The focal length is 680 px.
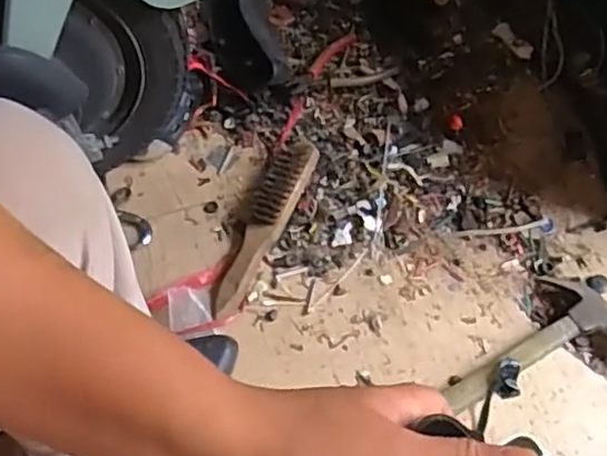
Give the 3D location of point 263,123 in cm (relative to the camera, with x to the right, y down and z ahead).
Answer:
(-5.4, -14.2, 91.9)

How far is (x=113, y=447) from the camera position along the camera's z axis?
10.65 inches

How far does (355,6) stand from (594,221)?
0.475 m

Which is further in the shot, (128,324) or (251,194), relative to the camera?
(251,194)

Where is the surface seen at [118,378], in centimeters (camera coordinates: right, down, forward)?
(-7.2, 5.9, 26.5)

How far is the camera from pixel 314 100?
932mm

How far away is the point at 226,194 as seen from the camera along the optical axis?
875 mm

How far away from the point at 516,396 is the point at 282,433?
0.537 meters

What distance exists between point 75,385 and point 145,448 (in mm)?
37

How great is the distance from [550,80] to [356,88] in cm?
26.5

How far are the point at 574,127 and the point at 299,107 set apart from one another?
1.207 ft

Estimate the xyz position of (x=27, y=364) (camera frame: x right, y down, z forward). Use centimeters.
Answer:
(-10.7, 5.3, 26.5)

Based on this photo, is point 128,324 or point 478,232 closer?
point 128,324

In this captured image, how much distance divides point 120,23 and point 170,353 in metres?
0.483

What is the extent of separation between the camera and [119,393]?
26.5cm

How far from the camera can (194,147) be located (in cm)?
91.2

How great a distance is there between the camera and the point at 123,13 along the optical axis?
65.2 cm

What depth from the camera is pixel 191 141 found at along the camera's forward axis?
3.002 ft

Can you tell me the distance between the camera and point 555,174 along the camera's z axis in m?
0.866

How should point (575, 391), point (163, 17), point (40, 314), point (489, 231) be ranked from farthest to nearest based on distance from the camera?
1. point (489, 231)
2. point (575, 391)
3. point (163, 17)
4. point (40, 314)

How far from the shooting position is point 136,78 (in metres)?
0.726

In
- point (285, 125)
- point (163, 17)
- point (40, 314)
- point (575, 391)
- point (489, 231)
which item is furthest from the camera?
point (285, 125)
